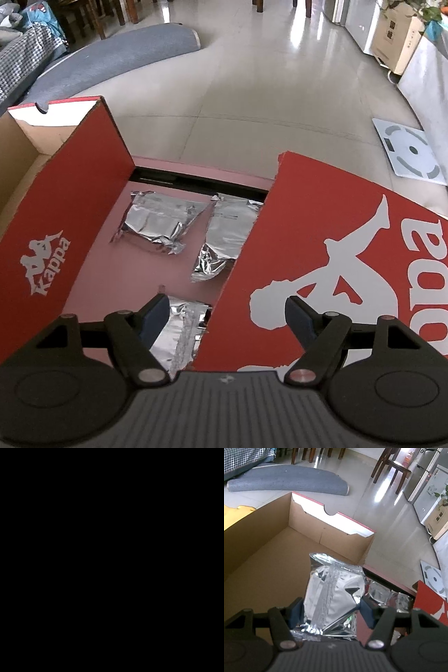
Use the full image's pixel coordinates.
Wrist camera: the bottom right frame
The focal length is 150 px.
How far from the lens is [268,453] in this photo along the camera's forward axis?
113.7 cm

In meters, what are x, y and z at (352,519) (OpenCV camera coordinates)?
(0.036, -0.090, 0.323)

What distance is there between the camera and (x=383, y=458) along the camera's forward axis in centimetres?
171.1

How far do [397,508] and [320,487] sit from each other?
90.4cm

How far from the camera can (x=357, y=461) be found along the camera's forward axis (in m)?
2.505

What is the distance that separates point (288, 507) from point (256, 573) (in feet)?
0.629

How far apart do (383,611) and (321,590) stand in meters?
0.064

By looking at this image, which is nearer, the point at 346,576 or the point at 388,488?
the point at 346,576

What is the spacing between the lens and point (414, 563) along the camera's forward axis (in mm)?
959

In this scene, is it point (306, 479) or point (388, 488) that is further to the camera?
point (388, 488)

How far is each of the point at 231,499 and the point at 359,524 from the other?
102.3 centimetres

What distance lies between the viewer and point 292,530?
41.7cm

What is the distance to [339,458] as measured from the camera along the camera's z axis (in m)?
2.271

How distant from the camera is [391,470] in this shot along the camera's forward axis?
2863 mm

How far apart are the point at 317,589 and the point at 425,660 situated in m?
0.114

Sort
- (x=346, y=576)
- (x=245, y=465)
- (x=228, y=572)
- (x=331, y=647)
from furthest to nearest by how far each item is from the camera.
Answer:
(x=245, y=465)
(x=228, y=572)
(x=346, y=576)
(x=331, y=647)

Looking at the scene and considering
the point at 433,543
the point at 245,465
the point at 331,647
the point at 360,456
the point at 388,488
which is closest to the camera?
the point at 331,647

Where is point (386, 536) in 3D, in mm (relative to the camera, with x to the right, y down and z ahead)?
(367, -169, 1040)

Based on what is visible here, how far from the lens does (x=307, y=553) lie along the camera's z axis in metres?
0.381

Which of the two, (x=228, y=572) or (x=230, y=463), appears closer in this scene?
(x=228, y=572)

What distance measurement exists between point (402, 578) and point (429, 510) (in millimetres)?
999

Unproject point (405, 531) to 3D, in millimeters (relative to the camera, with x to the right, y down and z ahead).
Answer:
(620, -255, 1208)

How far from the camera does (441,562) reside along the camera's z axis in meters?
1.016
